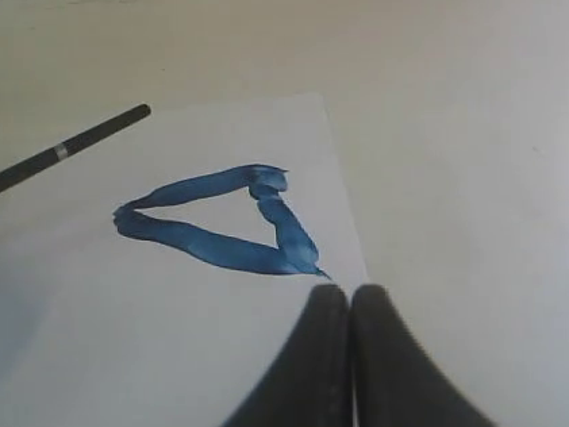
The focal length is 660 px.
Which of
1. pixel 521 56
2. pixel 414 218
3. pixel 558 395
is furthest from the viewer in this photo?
pixel 521 56

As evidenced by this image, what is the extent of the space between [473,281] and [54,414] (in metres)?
0.203

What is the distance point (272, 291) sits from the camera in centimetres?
34.6

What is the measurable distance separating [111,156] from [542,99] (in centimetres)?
30.2

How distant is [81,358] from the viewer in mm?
329

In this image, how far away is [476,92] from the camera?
18.59 inches

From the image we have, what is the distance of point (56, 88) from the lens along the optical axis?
54.1 cm

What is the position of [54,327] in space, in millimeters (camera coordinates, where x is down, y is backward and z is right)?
(55, -346, -112)

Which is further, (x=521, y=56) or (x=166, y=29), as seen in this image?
(x=166, y=29)

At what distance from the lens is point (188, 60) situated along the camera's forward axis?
55.8 centimetres

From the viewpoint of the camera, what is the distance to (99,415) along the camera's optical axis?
1.002ft

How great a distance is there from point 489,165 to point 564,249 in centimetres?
7.9

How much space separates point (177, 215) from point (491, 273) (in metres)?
0.182

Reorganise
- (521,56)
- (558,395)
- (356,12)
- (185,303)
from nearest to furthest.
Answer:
1. (558,395)
2. (185,303)
3. (521,56)
4. (356,12)

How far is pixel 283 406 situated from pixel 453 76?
17.73 inches

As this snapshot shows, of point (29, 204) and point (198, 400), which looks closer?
point (198, 400)

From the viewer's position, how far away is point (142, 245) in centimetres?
38.5

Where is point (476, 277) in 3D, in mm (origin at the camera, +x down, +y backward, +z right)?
(33, -337, 98)

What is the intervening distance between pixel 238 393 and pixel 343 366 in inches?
8.57

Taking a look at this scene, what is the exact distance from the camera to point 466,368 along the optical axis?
299 mm

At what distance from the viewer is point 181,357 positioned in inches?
12.71

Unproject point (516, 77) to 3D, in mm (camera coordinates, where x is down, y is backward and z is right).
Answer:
(-102, -483, 174)

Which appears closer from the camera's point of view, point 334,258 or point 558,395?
point 558,395
